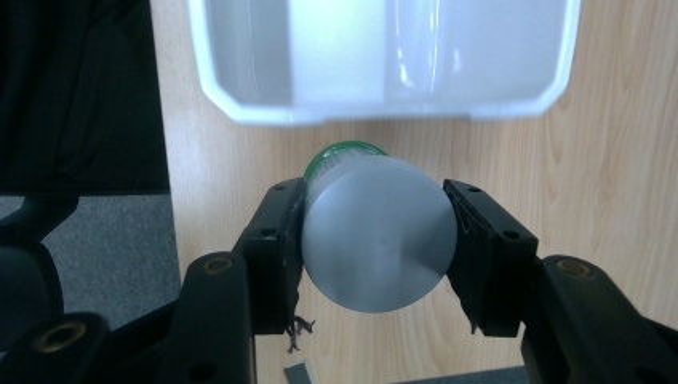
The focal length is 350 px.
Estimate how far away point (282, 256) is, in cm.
7.5
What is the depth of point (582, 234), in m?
0.349
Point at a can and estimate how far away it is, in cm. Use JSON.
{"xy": [371, 240], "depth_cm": 8.7}
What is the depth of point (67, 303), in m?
0.881
